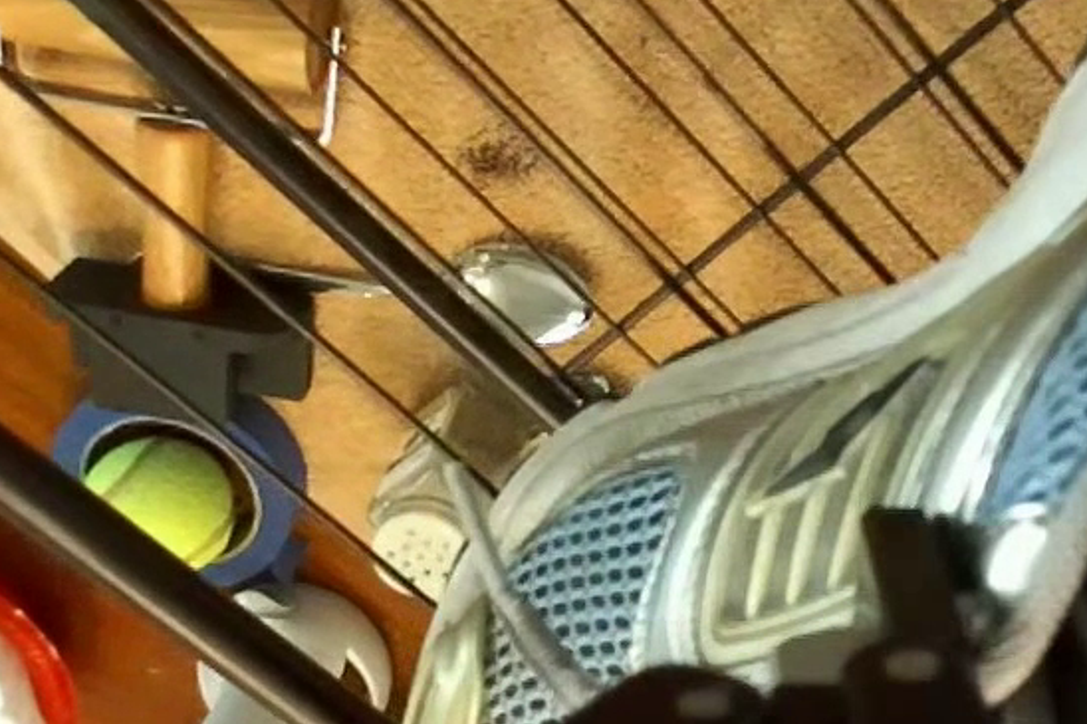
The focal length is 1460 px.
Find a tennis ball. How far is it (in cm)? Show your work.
Position in the image: (163, 482)
Edge pixels: (118, 445), (232, 535)
Size in pixels = √((232 - 118)² + (535 - 445)²) = 145 px
True size ≈ 6.1 cm
Depth = focal length × true size / size in pixels = 1460 × 6.1 / 145 = 61.4 cm
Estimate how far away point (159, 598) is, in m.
0.298
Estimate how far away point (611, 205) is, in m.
0.580
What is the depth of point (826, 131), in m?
0.557
